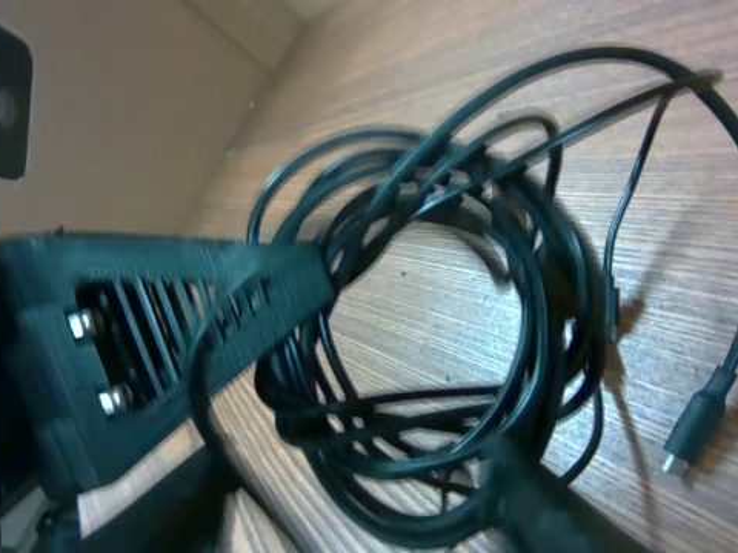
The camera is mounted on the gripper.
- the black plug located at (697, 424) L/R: Right
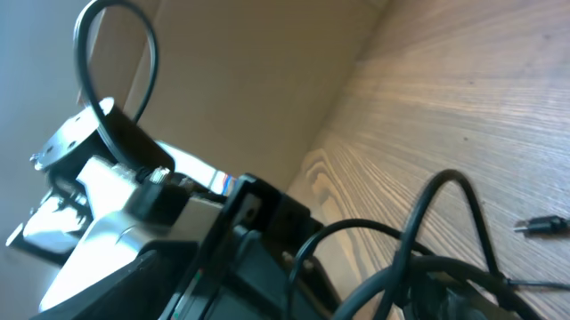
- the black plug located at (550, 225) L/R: Right
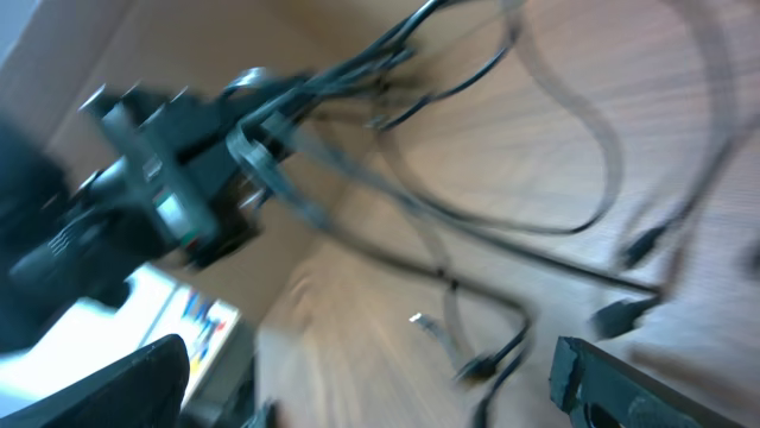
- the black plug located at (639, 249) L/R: Right
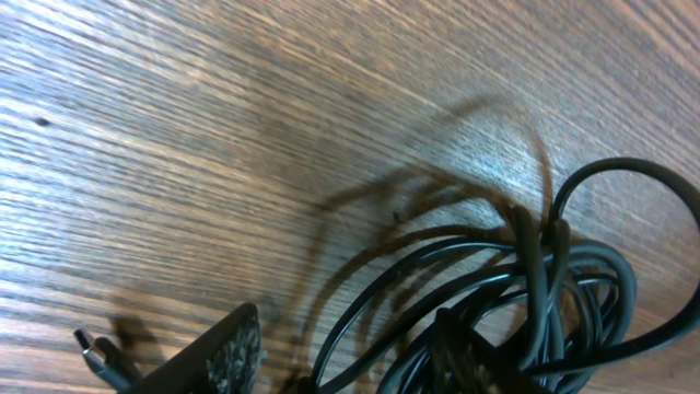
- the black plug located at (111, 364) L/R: Left
